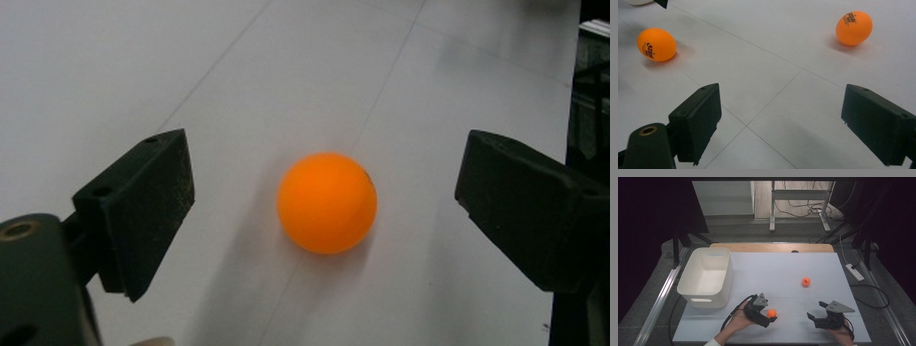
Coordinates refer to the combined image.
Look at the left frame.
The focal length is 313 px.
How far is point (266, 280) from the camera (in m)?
0.131
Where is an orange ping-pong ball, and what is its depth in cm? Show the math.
Pixel: (327, 202)
Endpoints: (326, 153), (326, 254)
Size in pixels = 254 - 153 = 101 px
Real size ≈ 3.8 cm
Distance = focal length · real size / size in pixels = 313 · 3.8 / 101 = 11.8 cm
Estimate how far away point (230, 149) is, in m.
0.156
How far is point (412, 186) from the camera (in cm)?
15.8
